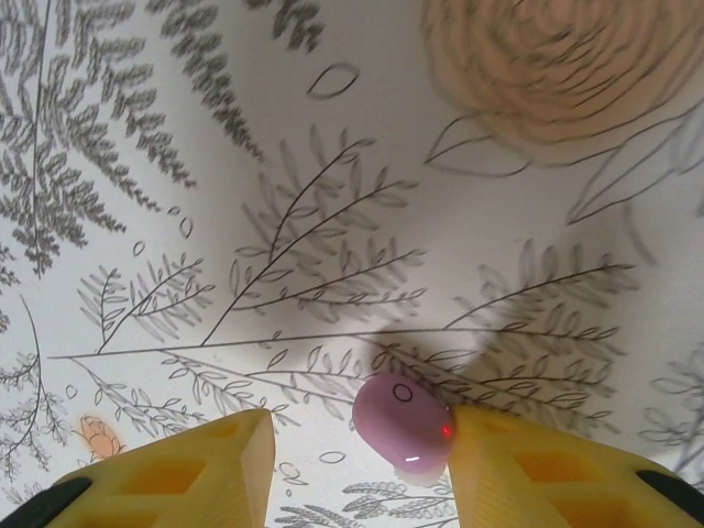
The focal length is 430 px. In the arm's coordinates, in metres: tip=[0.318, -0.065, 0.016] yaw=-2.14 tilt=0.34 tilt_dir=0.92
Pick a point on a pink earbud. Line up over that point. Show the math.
Pink earbud: pixel (403, 425)
Spot straight below the gripper: (360, 427)
Offset right in the picture ≈ 0.009 m
Offset up in the picture ≈ 0.006 m
Picture right, in the arm's axes = (cos(yaw), sin(yaw)) = (cos(-2.14), sin(-2.14)) = (-0.539, -0.842)
Picture up, in the arm's axes = (-sin(yaw), cos(yaw)) = (0.842, -0.539)
Move = offset right × picture right + offset up × picture up = 0.009 × (-0.539, -0.842) + 0.006 × (0.842, -0.539) = (0.000, -0.011) m
Target = tip + move = (0.318, -0.065) + (0.000, -0.011) = (0.318, -0.076) m
Distance to move = √(0.000² + (-0.011)²) = 0.011 m
Lined up already (within 0.02 m)? 0.011 < 0.02, so yes
